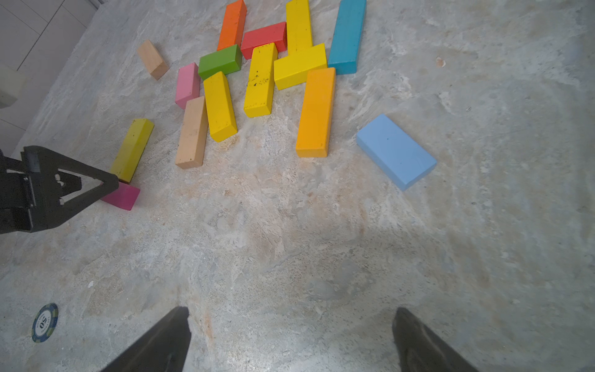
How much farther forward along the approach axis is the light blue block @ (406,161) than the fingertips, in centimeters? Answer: about 9.8 cm
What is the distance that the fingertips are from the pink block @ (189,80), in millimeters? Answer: about 325 mm
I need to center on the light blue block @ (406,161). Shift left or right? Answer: right
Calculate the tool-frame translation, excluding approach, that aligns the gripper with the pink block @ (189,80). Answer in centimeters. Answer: left 14.6 cm, then up 9.3 cm
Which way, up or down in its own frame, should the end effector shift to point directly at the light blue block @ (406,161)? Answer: up
